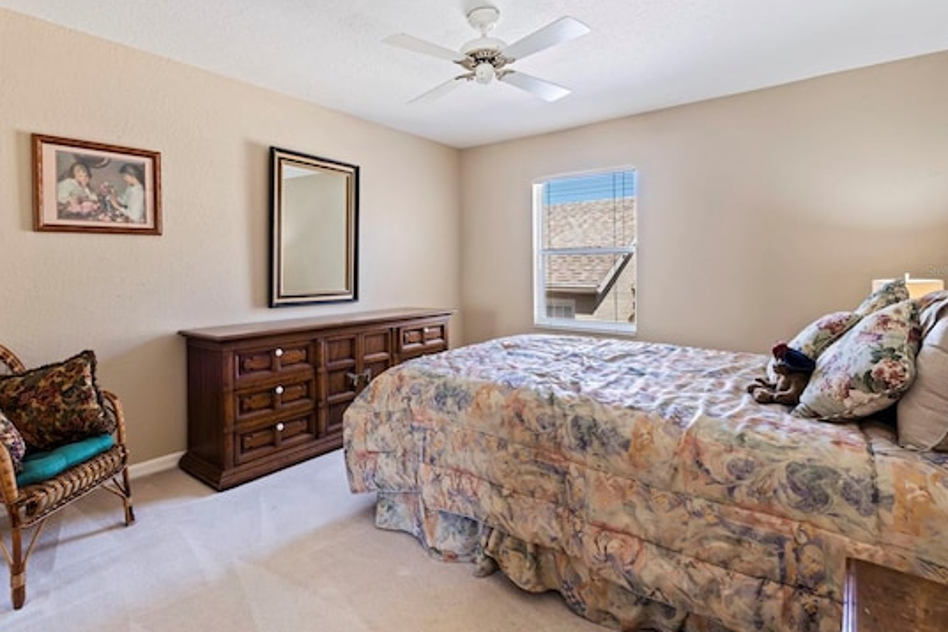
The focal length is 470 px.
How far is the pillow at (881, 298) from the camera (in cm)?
192.2
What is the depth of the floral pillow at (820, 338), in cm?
191.5
